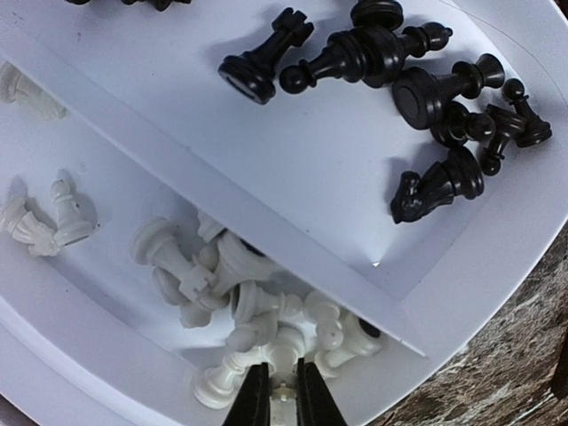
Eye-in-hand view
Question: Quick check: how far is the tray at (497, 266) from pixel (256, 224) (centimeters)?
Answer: I get 7.5 centimetres.

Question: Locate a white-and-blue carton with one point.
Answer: I'd need a view that shows the white-and-blue carton, and this one doesn't.

